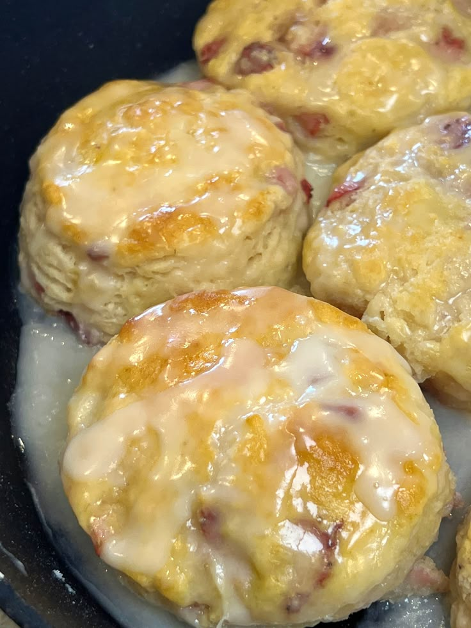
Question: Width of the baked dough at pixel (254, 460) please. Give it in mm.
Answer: About 74mm.

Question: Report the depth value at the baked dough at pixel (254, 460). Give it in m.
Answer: About 0.194m.

